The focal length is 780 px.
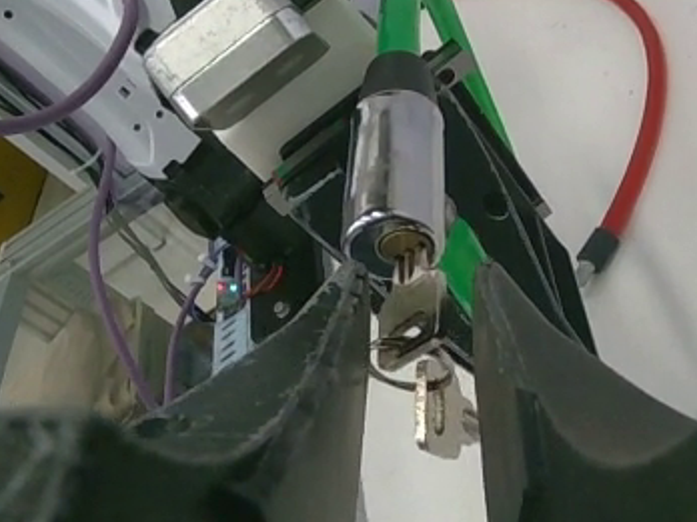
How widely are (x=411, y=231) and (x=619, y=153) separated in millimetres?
421

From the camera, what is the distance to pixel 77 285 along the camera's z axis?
110.6 cm

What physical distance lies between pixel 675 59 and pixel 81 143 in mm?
679

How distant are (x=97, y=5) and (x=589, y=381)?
1.152 feet

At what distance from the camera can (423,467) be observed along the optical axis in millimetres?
483

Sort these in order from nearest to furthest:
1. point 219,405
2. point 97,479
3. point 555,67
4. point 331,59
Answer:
point 97,479 → point 219,405 → point 331,59 → point 555,67

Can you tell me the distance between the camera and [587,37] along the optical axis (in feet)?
2.027

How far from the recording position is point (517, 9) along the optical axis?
702 millimetres

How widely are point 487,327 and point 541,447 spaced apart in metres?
0.049

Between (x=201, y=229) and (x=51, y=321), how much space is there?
641 millimetres

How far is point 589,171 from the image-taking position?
535 mm

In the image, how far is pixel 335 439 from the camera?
0.082m

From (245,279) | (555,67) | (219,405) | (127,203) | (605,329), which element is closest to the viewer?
(219,405)

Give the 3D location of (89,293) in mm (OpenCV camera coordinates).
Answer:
(-359, 42, 1141)

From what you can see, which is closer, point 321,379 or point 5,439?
point 5,439

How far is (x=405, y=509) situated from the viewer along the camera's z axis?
1.560 feet

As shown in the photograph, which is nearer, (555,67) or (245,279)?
(555,67)

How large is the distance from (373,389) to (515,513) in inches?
18.88

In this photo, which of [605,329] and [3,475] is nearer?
[3,475]

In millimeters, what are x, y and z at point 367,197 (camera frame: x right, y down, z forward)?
(4, -13, 156)

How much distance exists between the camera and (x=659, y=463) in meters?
0.039

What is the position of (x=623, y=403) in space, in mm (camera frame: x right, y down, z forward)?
(29, 15, 80)

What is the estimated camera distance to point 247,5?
0.646ft
